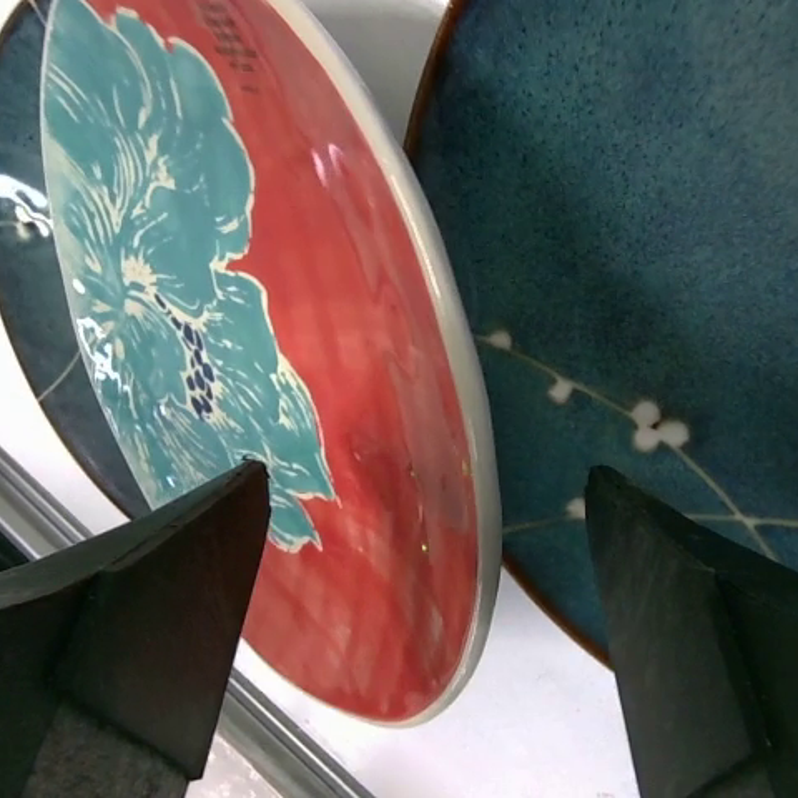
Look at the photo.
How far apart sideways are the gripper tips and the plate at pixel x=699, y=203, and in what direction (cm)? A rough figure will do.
right: 6
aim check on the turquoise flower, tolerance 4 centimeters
No
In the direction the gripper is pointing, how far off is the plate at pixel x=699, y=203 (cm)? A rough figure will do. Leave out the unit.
4
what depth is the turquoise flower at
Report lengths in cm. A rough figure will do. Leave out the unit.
20
